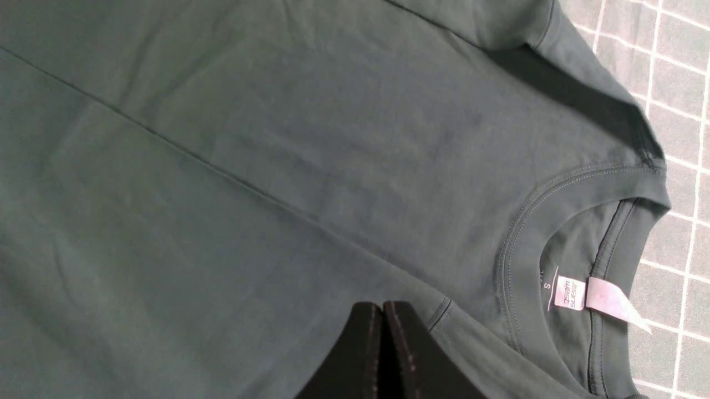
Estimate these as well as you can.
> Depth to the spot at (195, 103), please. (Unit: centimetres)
I'd estimate 31.7 cm.
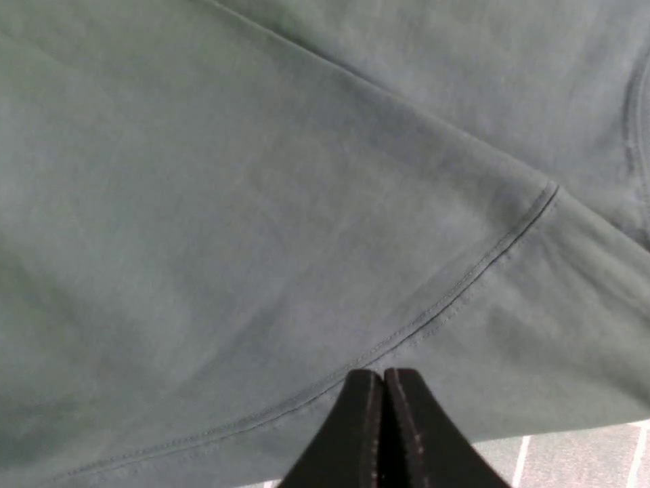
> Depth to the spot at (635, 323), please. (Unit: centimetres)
I'd estimate 24.6 cm.
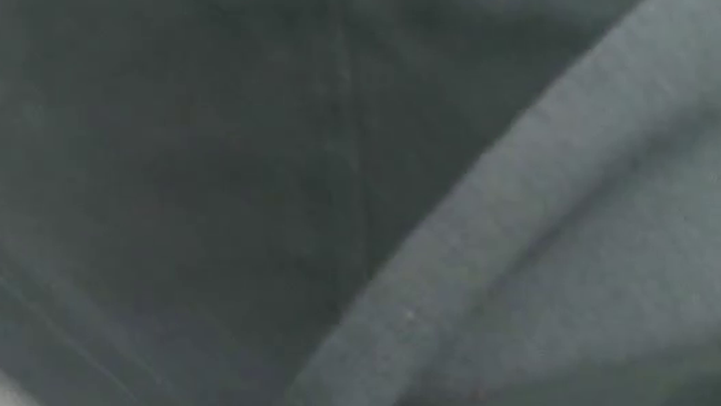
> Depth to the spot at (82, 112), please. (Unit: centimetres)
I'd estimate 20.7 cm.
